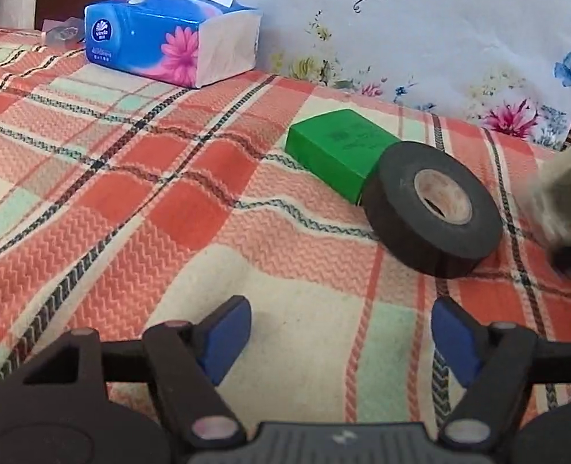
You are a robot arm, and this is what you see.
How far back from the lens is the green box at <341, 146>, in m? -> about 0.238 m
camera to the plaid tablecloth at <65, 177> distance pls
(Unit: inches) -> about 8.1 in
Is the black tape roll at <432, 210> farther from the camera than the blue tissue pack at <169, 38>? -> no
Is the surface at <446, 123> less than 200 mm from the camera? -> no
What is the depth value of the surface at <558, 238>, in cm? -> about 19.7 cm
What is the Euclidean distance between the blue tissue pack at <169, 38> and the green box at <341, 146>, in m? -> about 0.169 m
